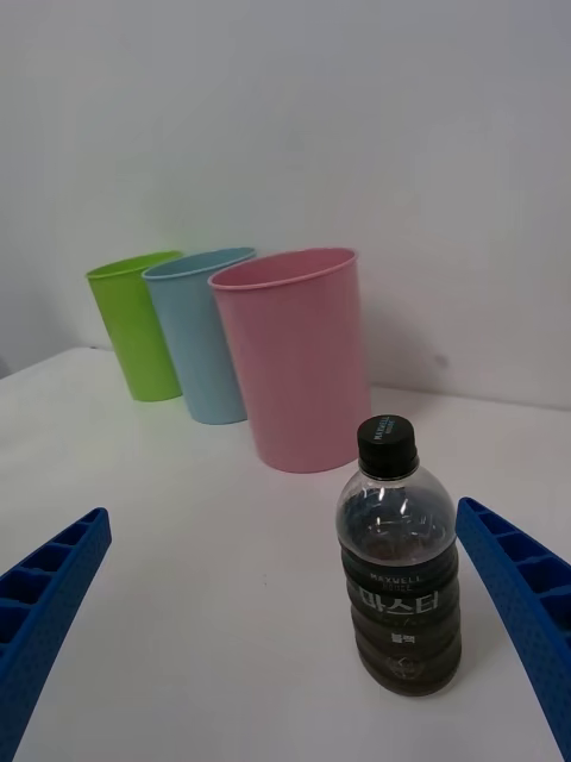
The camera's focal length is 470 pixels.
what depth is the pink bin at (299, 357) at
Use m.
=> I'd say 0.469 m.
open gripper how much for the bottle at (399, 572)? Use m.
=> Just about 0.064 m.
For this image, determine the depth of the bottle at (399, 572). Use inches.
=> 9.7 in.
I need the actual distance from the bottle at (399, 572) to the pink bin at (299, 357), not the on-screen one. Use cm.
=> Estimated: 26.1 cm.
